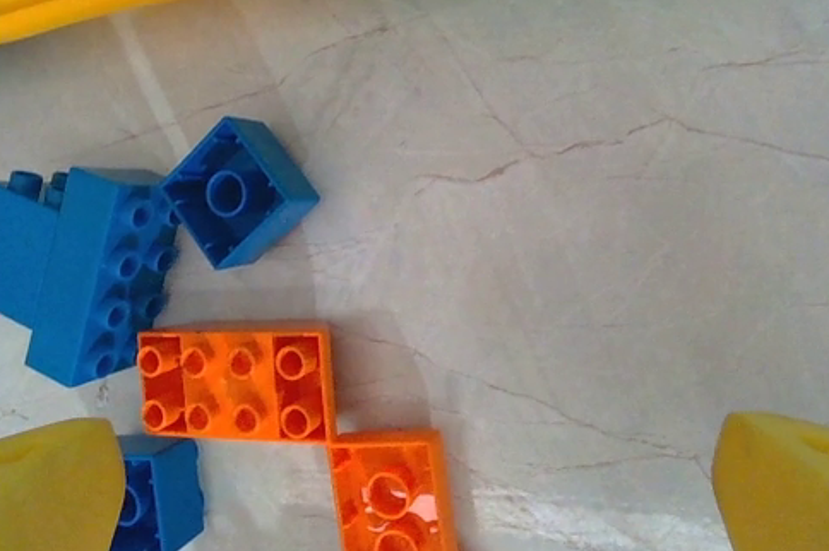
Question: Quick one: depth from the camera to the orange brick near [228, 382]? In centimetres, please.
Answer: ~19.4 cm

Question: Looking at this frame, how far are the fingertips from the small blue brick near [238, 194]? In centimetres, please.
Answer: ~11.9 cm

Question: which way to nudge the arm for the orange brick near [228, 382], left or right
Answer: left

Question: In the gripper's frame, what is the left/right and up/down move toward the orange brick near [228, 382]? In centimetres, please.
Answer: left 5.3 cm; down 6.1 cm

